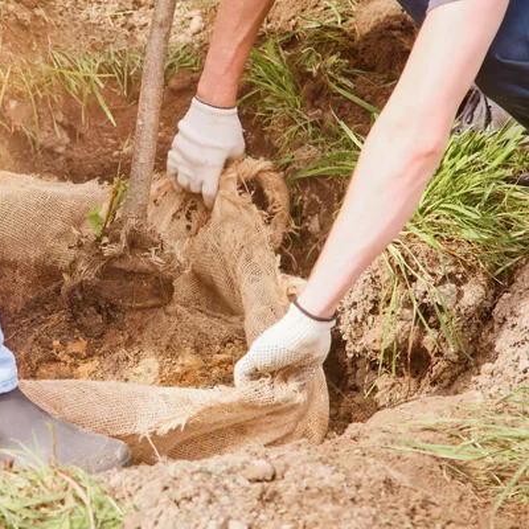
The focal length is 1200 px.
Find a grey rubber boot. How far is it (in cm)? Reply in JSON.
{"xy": [17, 435], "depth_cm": 154.9}
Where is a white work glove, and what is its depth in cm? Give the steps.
Position in the image: (204, 148)
Endpoints: (189, 191), (218, 109)
Apparent size = √((218 - 189)² + (191 - 109)²) = 87 px
Physical size ≈ 14.3 cm
Distance from the camera = focal length · physical size / apparent size = 1200 · 14.3 / 87 = 197.2 cm
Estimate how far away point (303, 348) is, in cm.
160.1
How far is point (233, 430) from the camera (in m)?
1.685
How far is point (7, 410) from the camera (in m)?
1.549
